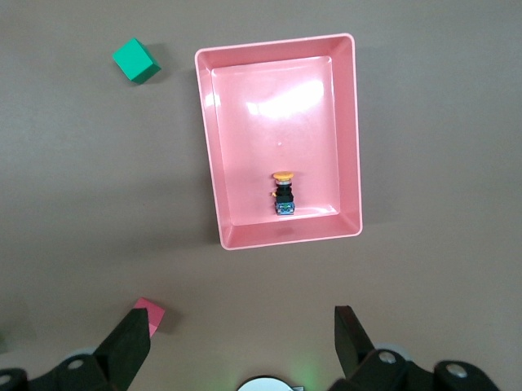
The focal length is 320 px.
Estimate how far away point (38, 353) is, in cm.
68.2
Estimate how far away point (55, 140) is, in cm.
57.8
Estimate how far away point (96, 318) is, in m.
0.667
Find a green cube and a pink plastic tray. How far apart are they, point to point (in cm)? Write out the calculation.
Green cube: pixel (133, 57), depth ≈ 50.6 cm
Pink plastic tray: pixel (280, 98), depth ≈ 57.4 cm
Gap across the image ≈ 24.5 cm
Depth gap = 57.4 - 50.6 = 6.8 cm
Straight-line distance = √(gap across the image² + depth gap²) = √(24.5² + 6.8²) = 25.4 cm
